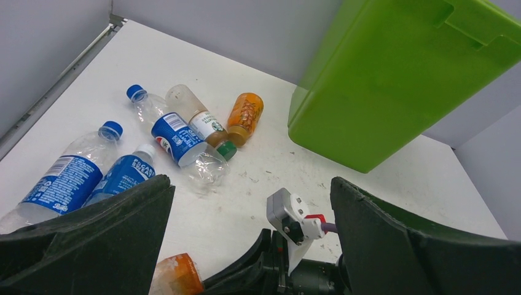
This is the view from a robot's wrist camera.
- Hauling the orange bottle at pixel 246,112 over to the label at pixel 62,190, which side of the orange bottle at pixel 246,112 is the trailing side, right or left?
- right
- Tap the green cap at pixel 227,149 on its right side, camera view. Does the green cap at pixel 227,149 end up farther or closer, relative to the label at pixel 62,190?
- closer
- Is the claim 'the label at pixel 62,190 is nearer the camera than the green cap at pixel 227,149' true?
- yes
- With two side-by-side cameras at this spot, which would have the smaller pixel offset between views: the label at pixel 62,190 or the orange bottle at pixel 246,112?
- the orange bottle
